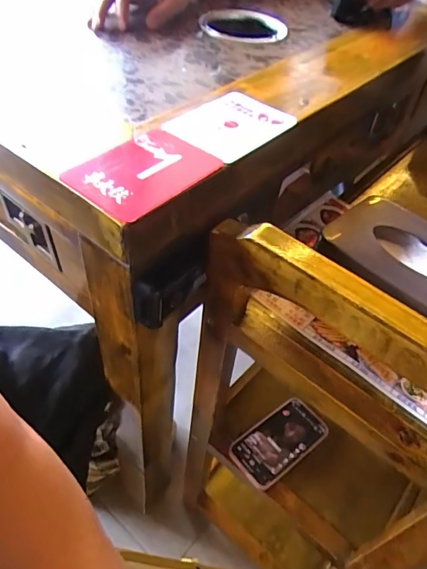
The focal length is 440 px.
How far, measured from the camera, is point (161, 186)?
1.112 feet

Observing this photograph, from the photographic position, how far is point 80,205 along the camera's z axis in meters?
0.336

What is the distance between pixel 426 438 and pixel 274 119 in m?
0.314

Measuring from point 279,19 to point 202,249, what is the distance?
44.9 cm

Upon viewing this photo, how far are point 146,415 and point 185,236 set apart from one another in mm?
272

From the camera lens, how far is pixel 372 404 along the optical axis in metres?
0.372

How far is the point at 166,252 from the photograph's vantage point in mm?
388

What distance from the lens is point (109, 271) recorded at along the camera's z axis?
383 millimetres

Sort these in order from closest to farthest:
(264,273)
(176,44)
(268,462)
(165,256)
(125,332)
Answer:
(264,273) < (165,256) < (125,332) < (176,44) < (268,462)

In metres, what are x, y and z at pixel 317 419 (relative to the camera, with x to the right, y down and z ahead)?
(0.151, 0.196, 0.641)

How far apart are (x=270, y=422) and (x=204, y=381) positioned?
167 mm

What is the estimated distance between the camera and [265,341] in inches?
16.27

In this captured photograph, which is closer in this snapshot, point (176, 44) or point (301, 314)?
point (301, 314)

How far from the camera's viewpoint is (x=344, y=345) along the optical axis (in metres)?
0.420

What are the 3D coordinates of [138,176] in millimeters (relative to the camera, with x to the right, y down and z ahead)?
(-59, -85, 347)

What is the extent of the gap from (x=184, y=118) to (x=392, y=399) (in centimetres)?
31.6

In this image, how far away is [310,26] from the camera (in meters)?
0.651

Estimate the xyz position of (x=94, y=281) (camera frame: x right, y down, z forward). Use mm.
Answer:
(-113, -3, 420)

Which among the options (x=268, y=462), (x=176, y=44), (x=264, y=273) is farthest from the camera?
(x=268, y=462)

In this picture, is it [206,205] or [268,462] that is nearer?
[206,205]

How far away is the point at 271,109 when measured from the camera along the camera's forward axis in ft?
1.449

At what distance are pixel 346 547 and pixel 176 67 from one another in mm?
608
